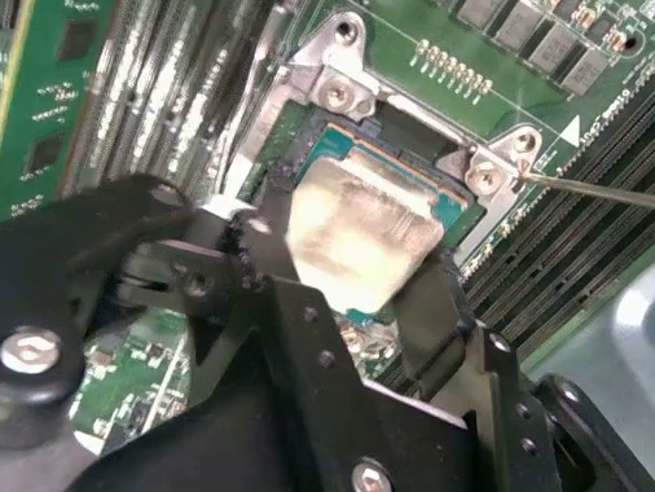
* **pixel [171, 197] distance from viewpoint:** 11 centimetres
* **nearer item, pixel [517, 79] vs pixel [282, 258]:** pixel [282, 258]
* **extra camera distance pixel [550, 8] compared to pixel [55, 228]:** 4 centimetres
